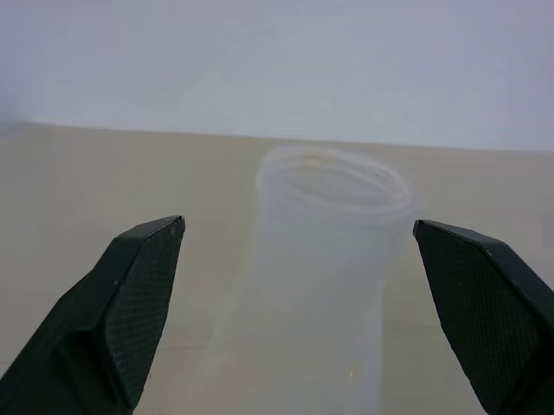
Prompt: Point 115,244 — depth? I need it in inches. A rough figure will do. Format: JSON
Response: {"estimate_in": 3}

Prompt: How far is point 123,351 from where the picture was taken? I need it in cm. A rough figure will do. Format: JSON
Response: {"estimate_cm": 6}

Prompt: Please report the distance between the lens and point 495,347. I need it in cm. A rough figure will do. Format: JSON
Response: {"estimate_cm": 7}

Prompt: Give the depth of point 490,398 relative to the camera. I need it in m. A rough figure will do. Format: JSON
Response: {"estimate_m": 0.07}

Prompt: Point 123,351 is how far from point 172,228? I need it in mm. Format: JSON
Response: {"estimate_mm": 35}

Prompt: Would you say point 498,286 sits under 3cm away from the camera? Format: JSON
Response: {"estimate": false}

